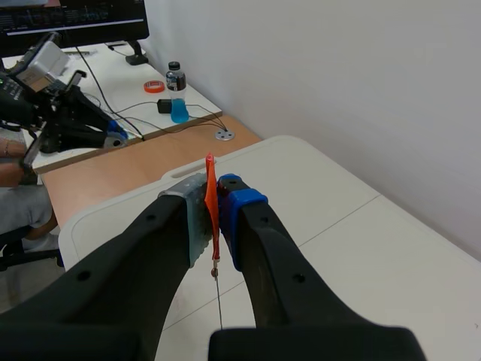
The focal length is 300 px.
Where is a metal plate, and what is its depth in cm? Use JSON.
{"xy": [221, 134], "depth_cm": 109.0}
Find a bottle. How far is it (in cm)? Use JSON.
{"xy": [174, 77], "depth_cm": 100.7}
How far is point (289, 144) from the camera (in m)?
0.695
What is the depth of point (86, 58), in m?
1.542
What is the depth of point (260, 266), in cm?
7.8
